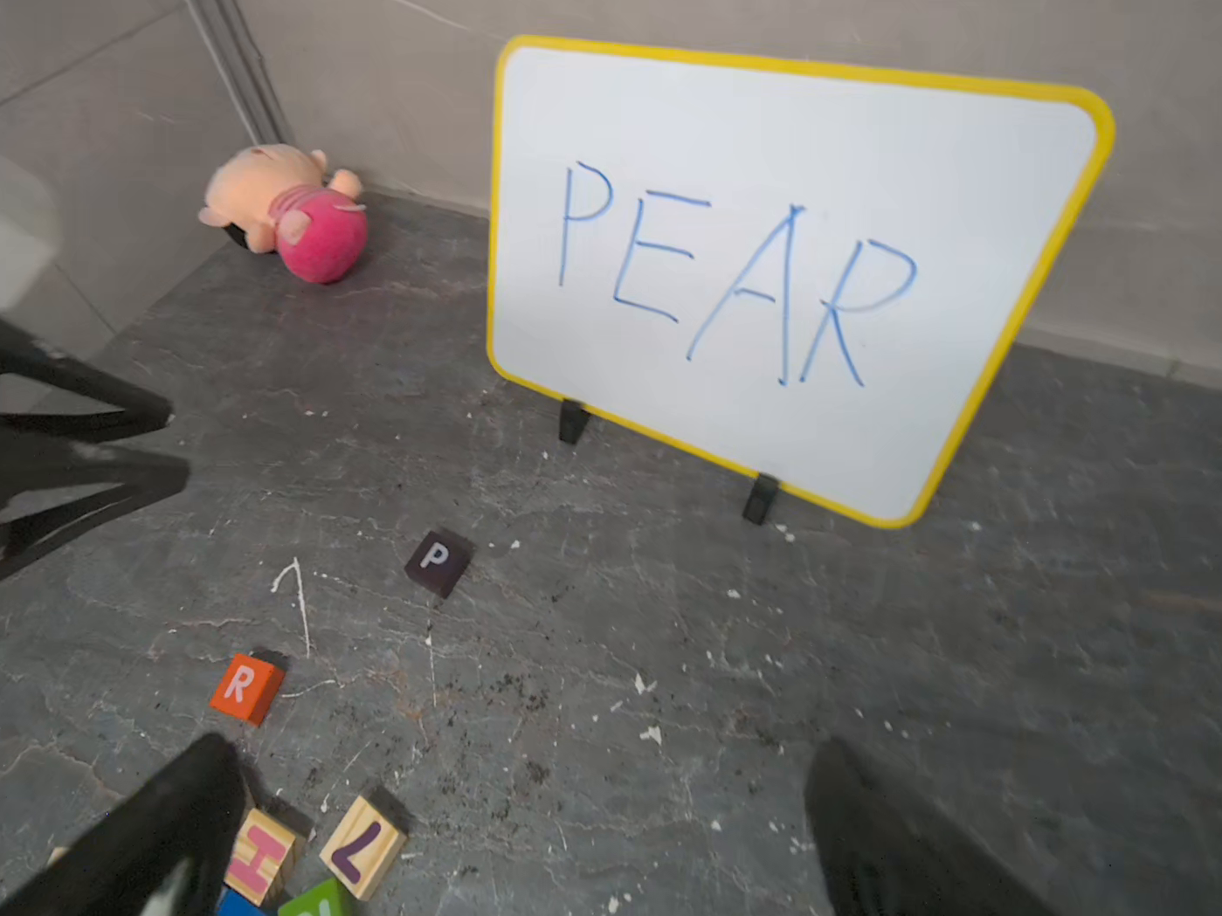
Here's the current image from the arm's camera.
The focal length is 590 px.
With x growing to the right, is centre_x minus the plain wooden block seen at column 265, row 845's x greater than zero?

yes

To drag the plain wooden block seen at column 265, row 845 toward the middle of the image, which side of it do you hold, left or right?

right

